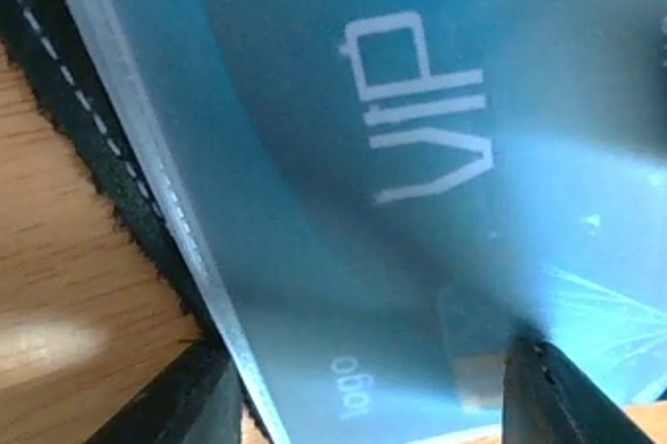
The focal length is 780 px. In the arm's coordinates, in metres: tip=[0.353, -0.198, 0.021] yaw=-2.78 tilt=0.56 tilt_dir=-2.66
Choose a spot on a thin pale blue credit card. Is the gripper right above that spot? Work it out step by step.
Thin pale blue credit card: at (427, 8)
Going straight down, the gripper lands at: (371, 384)
Offset right in the image ~ 0.000 m
Offset up in the image ~ 0.049 m
Image right, in the arm's axes = (cos(yaw), sin(yaw)) = (cos(-2.78), sin(-2.78)) = (-0.935, -0.354)
Image up, in the arm's axes = (-sin(yaw), cos(yaw)) = (0.354, -0.935)
Move = offset right * image right + offset up * image up = 0.000 * (-0.935, -0.354) + 0.049 * (0.354, -0.935) = (0.017, -0.046) m
Goal = tip + move = (0.353, -0.198) + (0.017, -0.046) = (0.370, -0.244) m
Distance to move = sqrt(0.017**2 + (-0.046)**2) = 0.049 m
Lined up (within 0.02 m)? 0.049 >= 0.02, so no
